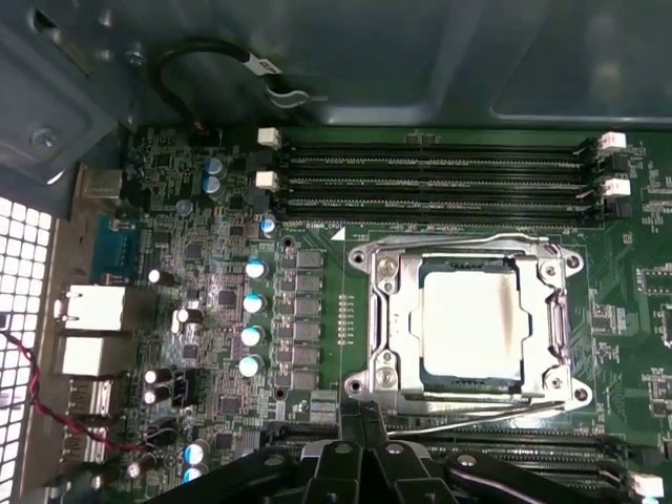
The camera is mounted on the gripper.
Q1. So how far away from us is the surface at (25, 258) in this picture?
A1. 14.4 cm

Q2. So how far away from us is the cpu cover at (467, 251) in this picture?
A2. 18.1 cm

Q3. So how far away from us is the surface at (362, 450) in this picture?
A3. 10.6 cm

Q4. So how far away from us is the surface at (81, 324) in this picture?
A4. 15.6 cm

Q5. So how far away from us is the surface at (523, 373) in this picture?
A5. 16.9 cm

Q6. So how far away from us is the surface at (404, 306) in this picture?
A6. 17.5 cm

